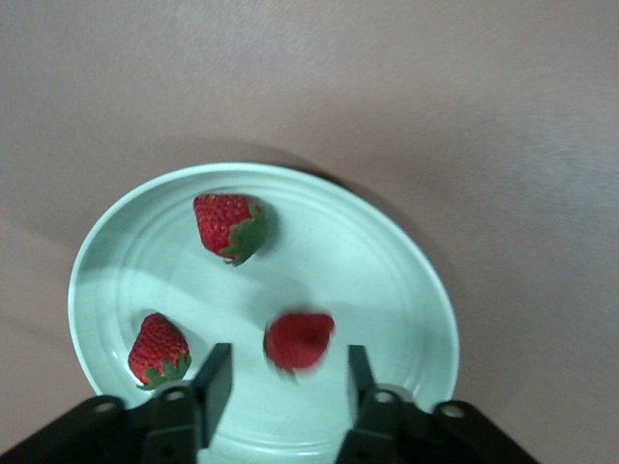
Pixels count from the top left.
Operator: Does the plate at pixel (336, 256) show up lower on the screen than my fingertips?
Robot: No.
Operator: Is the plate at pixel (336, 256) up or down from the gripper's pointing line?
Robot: For pointing at the plate at pixel (336, 256), the required vertical shift in the gripper's own frame is up.
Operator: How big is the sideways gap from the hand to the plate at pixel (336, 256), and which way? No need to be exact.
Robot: With respect to the gripper tips, the lateral displacement of the plate at pixel (336, 256) is 0.02 meters right.
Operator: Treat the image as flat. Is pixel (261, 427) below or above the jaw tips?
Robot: In the image, pixel (261, 427) is below the jaw tips.
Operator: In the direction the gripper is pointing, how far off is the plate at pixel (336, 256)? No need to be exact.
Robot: In the gripper's forward direction, the gap from the tips to the plate at pixel (336, 256) measures 0.03 meters.
